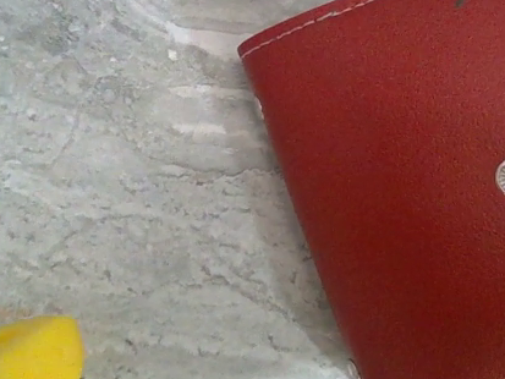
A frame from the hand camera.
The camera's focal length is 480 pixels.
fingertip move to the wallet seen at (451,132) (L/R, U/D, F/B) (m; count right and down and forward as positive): (0.03, -0.03, 0.03)
